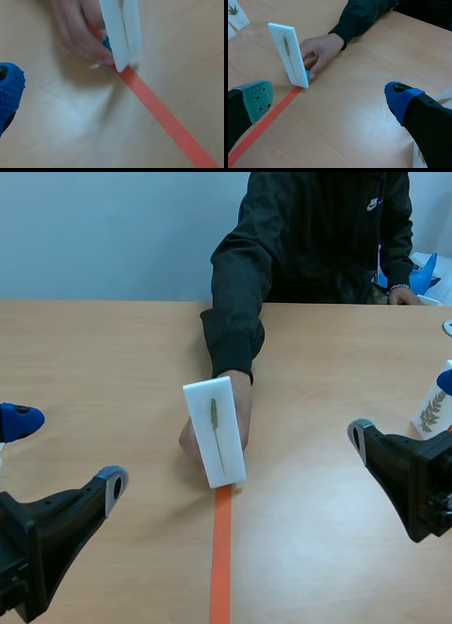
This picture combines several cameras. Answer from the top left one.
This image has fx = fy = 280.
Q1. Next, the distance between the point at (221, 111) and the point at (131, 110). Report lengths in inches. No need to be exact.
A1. roughly 4 inches

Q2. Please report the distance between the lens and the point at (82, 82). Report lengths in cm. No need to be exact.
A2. roughly 34 centimeters

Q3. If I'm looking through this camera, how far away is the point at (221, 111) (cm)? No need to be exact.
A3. roughly 34 centimeters

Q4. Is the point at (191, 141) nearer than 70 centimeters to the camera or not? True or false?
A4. true

